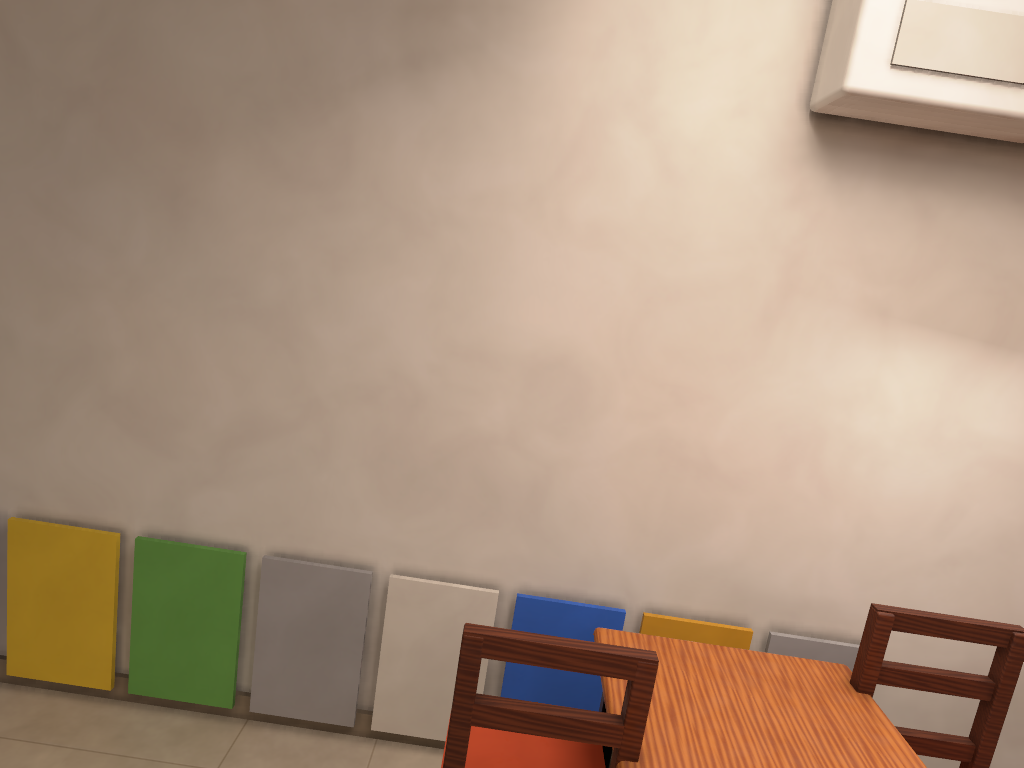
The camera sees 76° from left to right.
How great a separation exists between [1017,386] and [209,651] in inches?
107.33

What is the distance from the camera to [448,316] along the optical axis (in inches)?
79.94

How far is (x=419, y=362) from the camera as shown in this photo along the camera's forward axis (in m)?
2.06

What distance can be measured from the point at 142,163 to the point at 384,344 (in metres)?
0.89

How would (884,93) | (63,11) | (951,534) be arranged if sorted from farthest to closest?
(951,534)
(63,11)
(884,93)

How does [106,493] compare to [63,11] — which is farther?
[106,493]

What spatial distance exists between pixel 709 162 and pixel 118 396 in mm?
1969

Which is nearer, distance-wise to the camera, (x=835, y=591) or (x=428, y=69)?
(x=428, y=69)

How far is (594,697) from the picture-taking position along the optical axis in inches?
86.89

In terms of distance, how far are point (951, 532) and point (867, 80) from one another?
1.42 metres

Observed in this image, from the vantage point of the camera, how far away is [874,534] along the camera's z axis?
212.1cm

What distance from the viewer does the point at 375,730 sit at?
2.25 m

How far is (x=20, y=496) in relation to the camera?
2.18 m

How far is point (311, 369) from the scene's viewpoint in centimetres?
207.3

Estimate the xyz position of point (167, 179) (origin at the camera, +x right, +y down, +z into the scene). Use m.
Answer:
(-1.035, -0.614, 1.979)

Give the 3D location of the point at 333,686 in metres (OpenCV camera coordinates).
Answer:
(-0.603, 1.022, 2.226)

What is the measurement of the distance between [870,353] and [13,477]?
277.0 cm

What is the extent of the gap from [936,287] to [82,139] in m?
2.59

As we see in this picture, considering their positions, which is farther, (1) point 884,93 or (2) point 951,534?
(2) point 951,534

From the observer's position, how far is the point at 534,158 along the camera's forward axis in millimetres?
1939

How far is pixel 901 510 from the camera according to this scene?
2.10 metres

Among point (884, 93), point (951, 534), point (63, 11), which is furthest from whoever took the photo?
point (951, 534)

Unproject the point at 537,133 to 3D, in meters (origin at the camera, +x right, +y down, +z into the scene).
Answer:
(0.075, -0.733, 1.926)
